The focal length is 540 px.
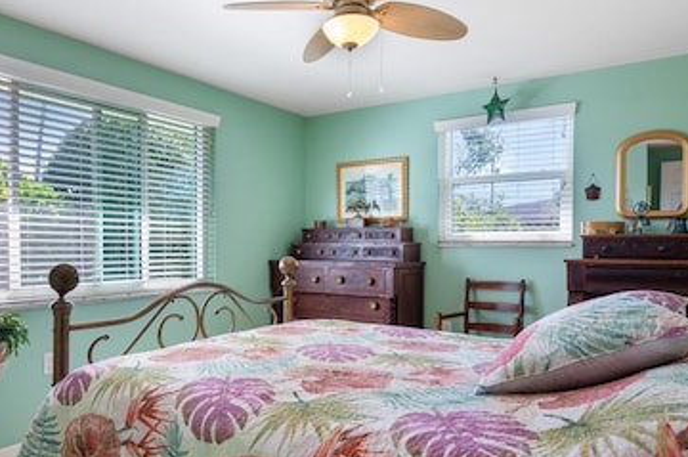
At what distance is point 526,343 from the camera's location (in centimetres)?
146

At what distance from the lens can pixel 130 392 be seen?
1.45m

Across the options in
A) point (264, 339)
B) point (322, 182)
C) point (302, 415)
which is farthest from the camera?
point (322, 182)

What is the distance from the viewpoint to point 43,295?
2.96 meters

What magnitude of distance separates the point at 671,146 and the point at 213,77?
3.27 m

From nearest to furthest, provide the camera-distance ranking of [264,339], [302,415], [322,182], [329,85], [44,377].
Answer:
[302,415]
[264,339]
[44,377]
[329,85]
[322,182]

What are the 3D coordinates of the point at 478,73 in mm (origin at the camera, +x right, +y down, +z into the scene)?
(961, -1131, 4261)

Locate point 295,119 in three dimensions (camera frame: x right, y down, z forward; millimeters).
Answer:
(-506, -1040, 5275)

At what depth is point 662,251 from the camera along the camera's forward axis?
3673 millimetres

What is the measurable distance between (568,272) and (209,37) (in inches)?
110

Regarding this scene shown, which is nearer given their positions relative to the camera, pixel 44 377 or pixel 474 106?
pixel 44 377

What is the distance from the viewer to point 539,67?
4197 mm

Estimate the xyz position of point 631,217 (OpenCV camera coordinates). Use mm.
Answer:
(1985, -59, 4111)

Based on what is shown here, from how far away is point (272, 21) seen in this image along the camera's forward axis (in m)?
3.14

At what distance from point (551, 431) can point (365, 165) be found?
411 centimetres

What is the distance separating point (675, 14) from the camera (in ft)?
11.0

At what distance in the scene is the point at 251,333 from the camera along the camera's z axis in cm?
233

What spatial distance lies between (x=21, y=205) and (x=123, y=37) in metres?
1.21

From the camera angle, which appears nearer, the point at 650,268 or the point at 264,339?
the point at 264,339

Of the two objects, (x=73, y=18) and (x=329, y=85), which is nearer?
(x=73, y=18)

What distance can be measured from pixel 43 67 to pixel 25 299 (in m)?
1.37

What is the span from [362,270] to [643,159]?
2.11m

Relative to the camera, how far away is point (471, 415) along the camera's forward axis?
1215 millimetres
